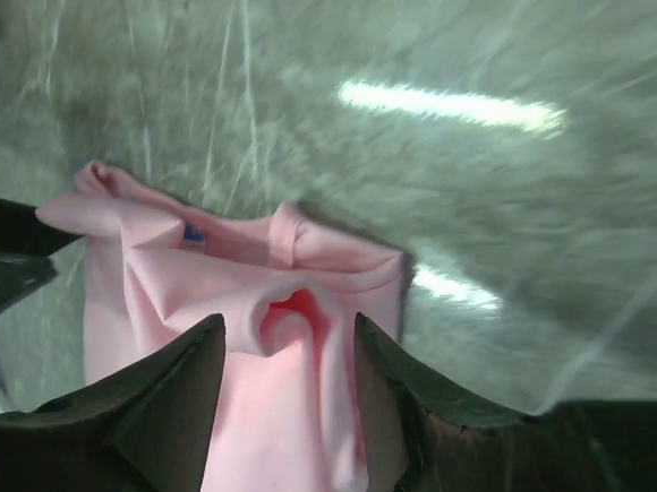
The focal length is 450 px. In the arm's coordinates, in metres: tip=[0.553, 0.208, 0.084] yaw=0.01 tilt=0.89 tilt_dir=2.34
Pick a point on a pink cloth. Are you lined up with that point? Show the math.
Pink cloth: pixel (288, 279)
Where the gripper would land if it went straight down: (363, 290)
Gap right in the picture: about -0.017 m
Gap up in the picture: about 0.008 m
Picture right, in the arm's axes = (cos(yaw), sin(yaw)) = (cos(0.01), sin(0.01)) = (1.000, 0.010)
Picture up, in the arm's axes = (-sin(yaw), cos(yaw)) = (-0.010, 1.000)
Move = gap right * picture right + gap up * picture up = -0.017 * (1.000, 0.010) + 0.008 * (-0.010, 1.000) = (-0.017, 0.008) m
Goal = tip + move = (0.553, 0.208) + (-0.017, 0.008) = (0.536, 0.216) m
Length of the move = sqrt((-0.017)^2 + 0.008^2) = 0.019 m
Lined up (within 0.02 m)? 0.019 < 0.02, so yes
